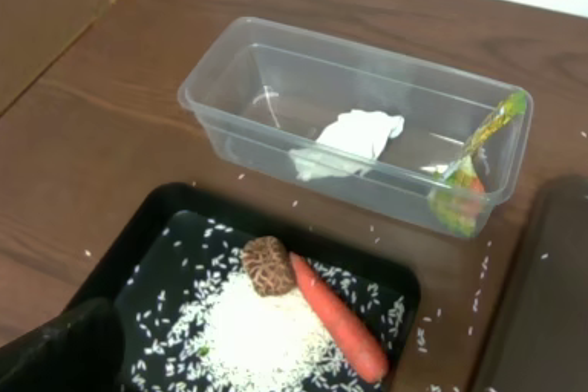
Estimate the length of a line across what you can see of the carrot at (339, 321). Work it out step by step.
True span ~ 13.3 cm
Edge pixels: (289, 254), (382, 378)
Span in pixels = sqrt((382 - 289)**2 + (378 - 254)**2) = 155 px
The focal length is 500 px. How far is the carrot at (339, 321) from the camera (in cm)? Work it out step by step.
Distance = focal length * true span / span in pixels = 500 * 13.3 / 155 = 42.9 cm
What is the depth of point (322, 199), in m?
0.51
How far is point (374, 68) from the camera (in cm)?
51.9
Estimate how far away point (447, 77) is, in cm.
49.0
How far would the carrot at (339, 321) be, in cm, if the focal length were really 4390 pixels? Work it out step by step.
Distance = focal length * true span / span in pixels = 4390 * 13.3 / 155 = 376.7 cm
